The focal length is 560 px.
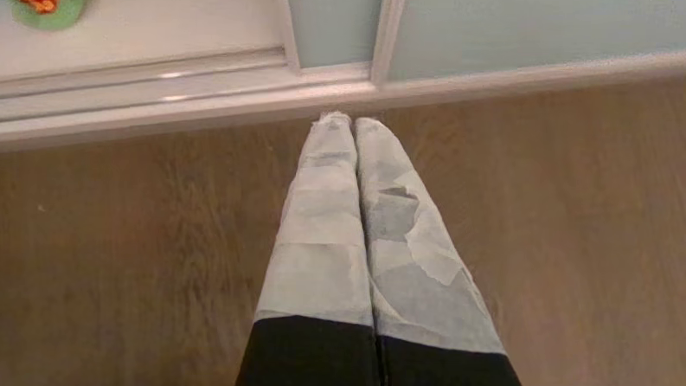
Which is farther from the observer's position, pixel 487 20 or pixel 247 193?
pixel 247 193

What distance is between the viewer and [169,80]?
92.9cm

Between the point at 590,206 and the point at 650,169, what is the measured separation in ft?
0.440

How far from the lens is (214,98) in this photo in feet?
3.046

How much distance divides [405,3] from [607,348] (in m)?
0.667

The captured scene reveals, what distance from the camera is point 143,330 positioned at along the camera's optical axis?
926mm

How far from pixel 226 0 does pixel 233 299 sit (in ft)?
1.708

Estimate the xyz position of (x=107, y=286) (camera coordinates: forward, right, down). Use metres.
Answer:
(0.936, -0.408, 0.163)

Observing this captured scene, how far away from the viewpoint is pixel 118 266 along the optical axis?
3.097 feet

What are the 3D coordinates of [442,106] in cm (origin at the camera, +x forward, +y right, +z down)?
(102.1, 17.9, -15.9)

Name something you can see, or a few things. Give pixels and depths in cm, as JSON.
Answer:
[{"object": "door track", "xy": [88, 99], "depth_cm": 91.7}]

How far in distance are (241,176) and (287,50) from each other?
0.833 ft

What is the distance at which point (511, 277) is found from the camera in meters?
0.974

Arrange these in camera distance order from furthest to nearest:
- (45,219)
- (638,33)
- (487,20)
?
(45,219) > (638,33) > (487,20)

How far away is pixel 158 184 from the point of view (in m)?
0.972

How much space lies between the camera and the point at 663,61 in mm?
963

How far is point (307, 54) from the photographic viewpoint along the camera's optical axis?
871mm

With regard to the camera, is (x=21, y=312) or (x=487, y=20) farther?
(x=21, y=312)
